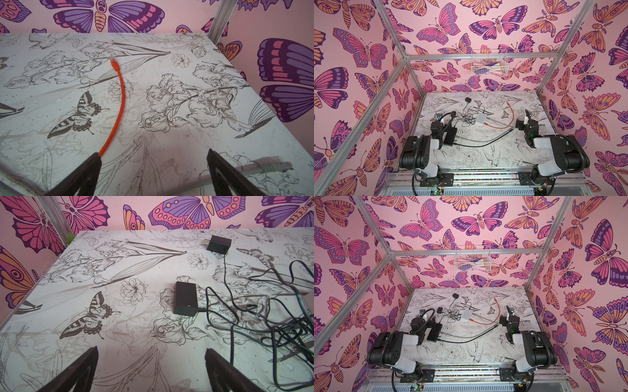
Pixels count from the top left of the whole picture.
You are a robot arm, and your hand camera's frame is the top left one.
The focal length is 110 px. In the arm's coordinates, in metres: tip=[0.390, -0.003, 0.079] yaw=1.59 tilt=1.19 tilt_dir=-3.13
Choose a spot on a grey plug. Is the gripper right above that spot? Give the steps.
Grey plug: at (278, 167)
Where the gripper would land: (151, 173)
Offset right in the picture ~ 0.179 m
Offset up in the picture ~ 0.007 m
Picture right, in the arm's axes = (cos(yaw), sin(yaw)) = (cos(1.59), sin(1.59)) = (-0.019, 1.000)
Picture up, in the arm's axes = (-sin(yaw), cos(yaw)) = (-1.000, -0.019)
Move = offset right * picture right + offset up * picture up = 0.179 * (-0.019, 1.000) + 0.007 * (-1.000, -0.019) = (-0.010, 0.179) m
Target = tip + move = (0.390, -0.003) + (-0.010, 0.179) = (0.380, 0.176) m
Length of the move = sqrt((-0.010)**2 + 0.179**2) = 0.179 m
Lined up (within 0.02 m)? 0.179 >= 0.02, so no
